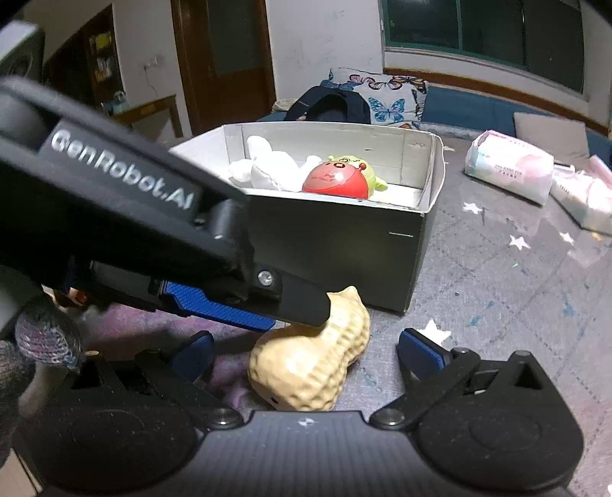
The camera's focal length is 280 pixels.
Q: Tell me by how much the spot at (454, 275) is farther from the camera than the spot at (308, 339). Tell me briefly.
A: My estimate is 3.0 in.
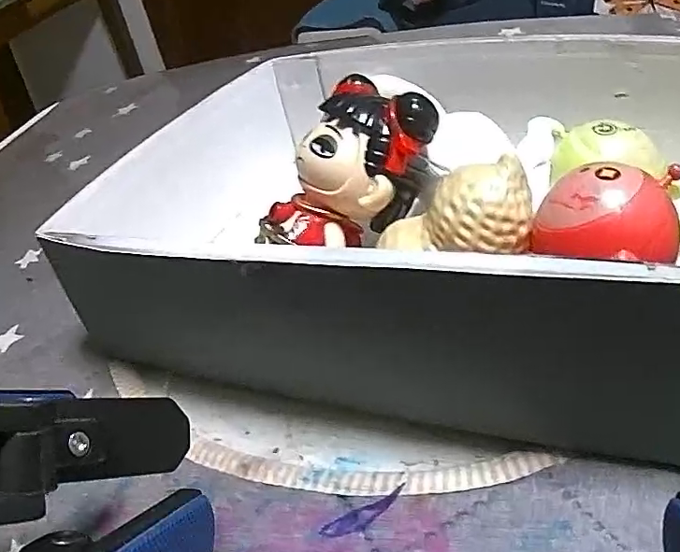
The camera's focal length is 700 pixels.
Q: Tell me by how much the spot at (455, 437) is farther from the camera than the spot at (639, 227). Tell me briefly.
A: My estimate is 1.2 in.
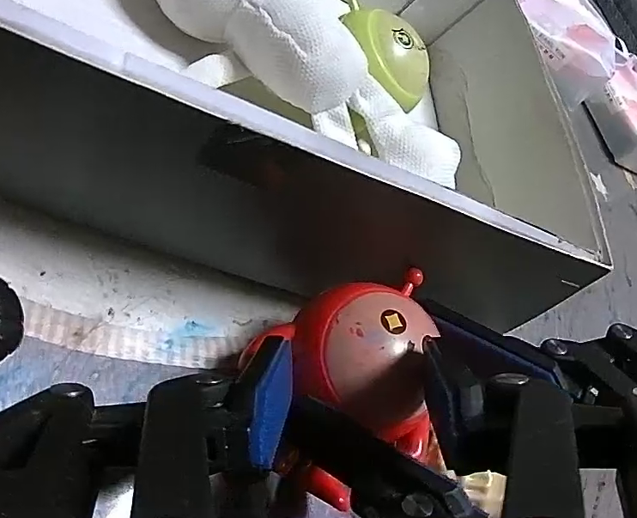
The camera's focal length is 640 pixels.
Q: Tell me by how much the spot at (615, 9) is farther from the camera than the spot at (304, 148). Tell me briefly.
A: My estimate is 75.1 in.
